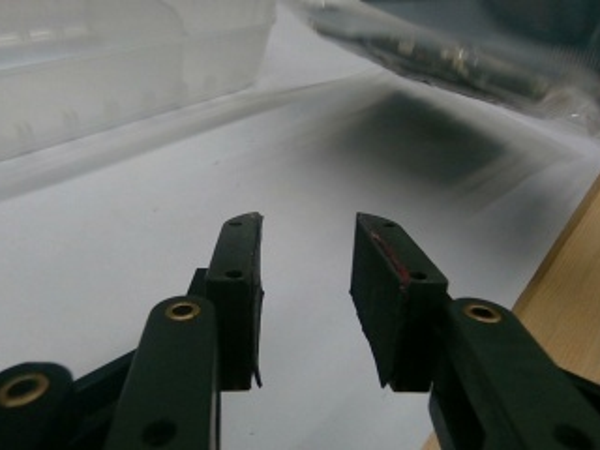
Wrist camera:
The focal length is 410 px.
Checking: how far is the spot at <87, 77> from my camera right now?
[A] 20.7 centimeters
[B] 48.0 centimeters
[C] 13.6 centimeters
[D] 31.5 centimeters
[A]
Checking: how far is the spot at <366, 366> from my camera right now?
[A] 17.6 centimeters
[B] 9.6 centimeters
[A]
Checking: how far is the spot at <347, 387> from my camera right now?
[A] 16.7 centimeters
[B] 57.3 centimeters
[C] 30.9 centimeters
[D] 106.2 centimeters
[A]
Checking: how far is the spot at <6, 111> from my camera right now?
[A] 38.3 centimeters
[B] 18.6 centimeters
[B]
